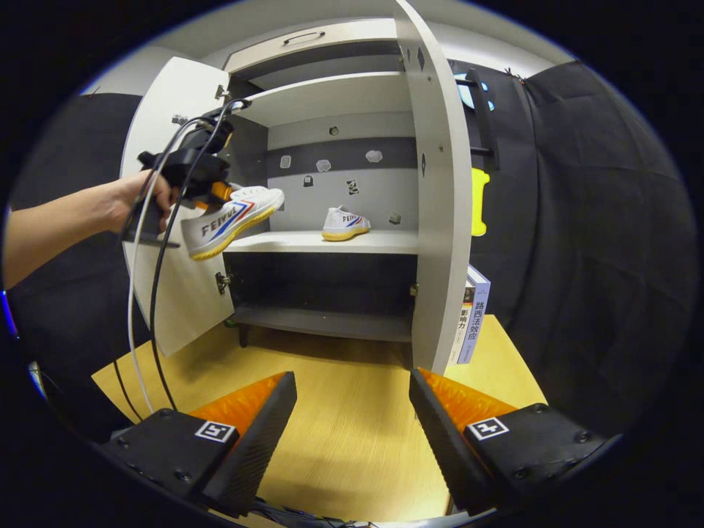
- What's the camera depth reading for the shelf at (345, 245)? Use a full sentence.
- In camera coordinates, the shelf at (345, 245) has a depth of 43.9 cm.
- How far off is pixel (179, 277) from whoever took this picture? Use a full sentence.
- From the viewpoint of this photo, pixel (179, 277) is 38.3 cm away.
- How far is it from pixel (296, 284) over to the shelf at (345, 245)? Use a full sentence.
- The distance from pixel (296, 284) to the shelf at (345, 245) is 36.9 cm.
